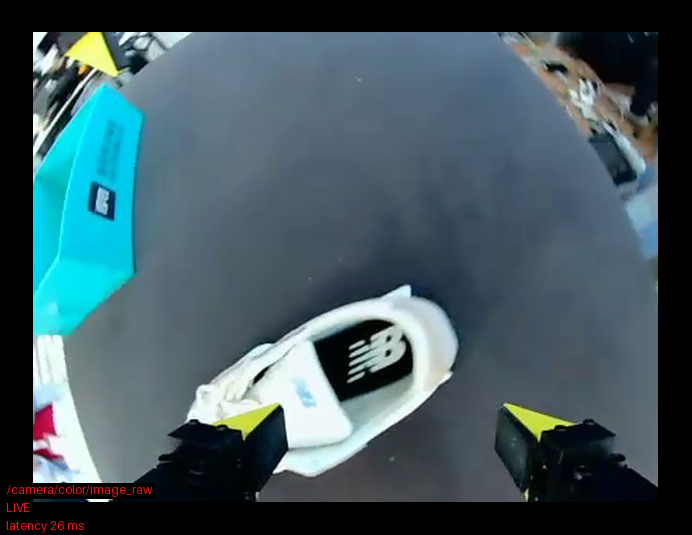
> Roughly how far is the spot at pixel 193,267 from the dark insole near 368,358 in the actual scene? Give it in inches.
9.6 in
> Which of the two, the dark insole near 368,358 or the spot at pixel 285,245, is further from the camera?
the spot at pixel 285,245
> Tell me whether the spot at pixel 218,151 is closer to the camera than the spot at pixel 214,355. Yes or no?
no
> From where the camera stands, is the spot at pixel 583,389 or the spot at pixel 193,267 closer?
the spot at pixel 583,389
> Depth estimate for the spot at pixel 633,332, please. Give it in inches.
8.3 in
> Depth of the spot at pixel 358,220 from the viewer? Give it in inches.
11.8 in
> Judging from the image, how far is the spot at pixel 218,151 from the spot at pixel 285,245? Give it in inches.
7.5 in
